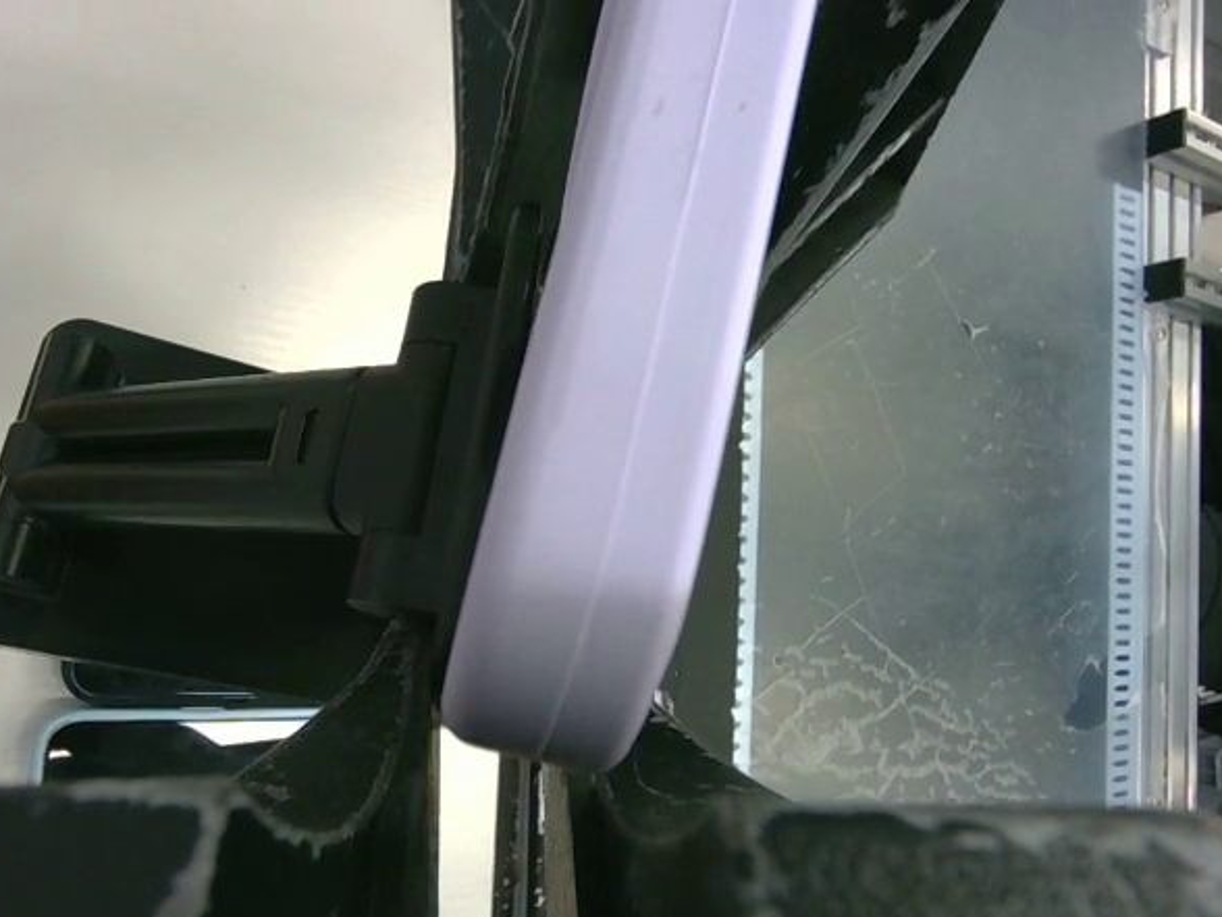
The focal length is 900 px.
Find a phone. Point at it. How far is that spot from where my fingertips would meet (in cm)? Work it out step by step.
Where the fingertips would meet: at (494, 614), depth ≈ 14.9 cm
Phone: at (599, 500), depth ≈ 7.5 cm
Ahead = object depth − fingertip depth = 7.5 − 14.9 = -7.4 cm
Right of the fingertips ≈ 1.0 cm
Down from the fingertips ≈ -1.9 cm
Distance = √(ahead² + right² + down²) = √((-7.4)² + 1.0² + (-1.9)²) = 7.7 cm
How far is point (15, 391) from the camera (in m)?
0.319
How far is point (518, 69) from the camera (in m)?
0.126
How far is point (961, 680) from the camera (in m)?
0.554
